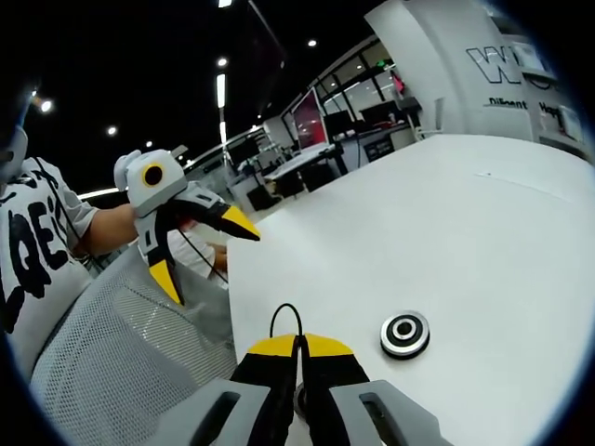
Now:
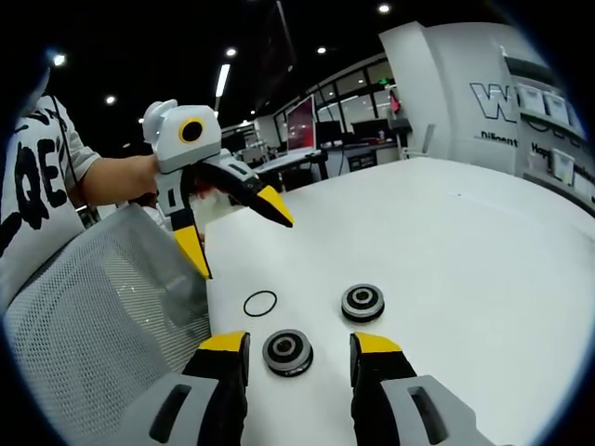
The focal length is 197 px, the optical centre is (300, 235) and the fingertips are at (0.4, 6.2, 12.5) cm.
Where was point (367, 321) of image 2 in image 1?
[411, 357]
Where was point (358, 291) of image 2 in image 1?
[399, 322]
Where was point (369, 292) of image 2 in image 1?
[412, 322]
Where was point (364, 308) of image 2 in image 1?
[408, 344]
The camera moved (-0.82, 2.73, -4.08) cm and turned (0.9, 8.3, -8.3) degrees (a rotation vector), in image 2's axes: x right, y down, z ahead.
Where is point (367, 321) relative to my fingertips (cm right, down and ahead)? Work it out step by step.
Same point in image 1: (411, 357)
Lens distortion: too large to triangulate
Estimated depth ~ 16.2 cm
Right of the camera ~ 6.2 cm
Down from the camera ~ 7.9 cm
Offset = (right, down, depth) - fingertips = (6.2, 7.9, 16.2) - (0.4, 6.2, 12.5) = (5.8, 1.7, 3.7) cm
Would the fingertips close on that exact spot? no
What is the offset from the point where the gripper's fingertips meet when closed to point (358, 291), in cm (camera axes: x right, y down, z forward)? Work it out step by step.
Same point in image 1: (399, 322)
Lens distortion: too large to triangulate
Estimated depth ~ 18.3 cm
Right of the camera ~ 5.8 cm
Down from the camera ~ 5.5 cm
Offset = (right, down, depth) - fingertips = (5.8, 5.5, 18.3) - (0.4, 6.2, 12.5) = (5.4, -0.7, 5.8) cm
Would the fingertips close on that exact spot? no
